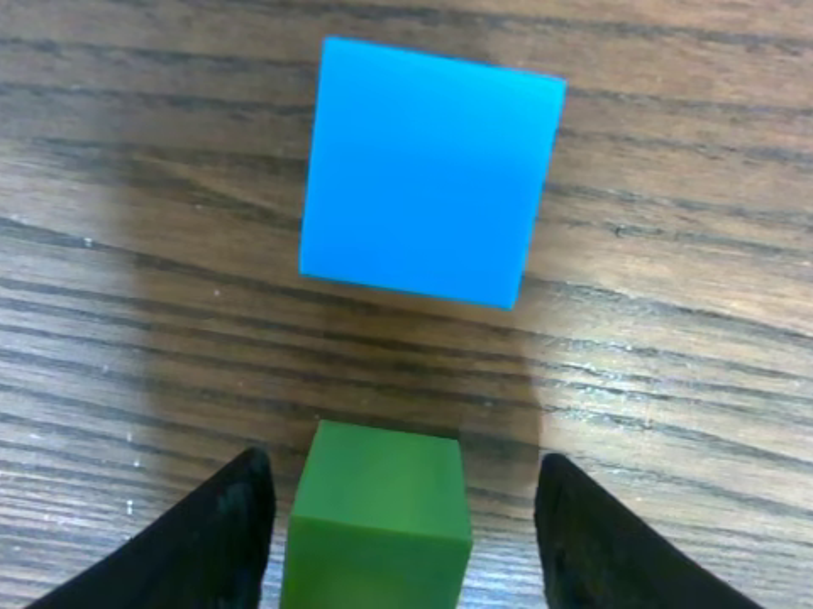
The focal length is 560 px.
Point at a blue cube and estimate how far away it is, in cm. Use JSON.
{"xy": [434, 127], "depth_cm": 6.1}
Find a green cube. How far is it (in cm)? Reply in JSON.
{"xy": [378, 540], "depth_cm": 7.5}
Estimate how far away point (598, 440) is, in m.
0.10
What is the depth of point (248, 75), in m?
0.08
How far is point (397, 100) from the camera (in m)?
0.06
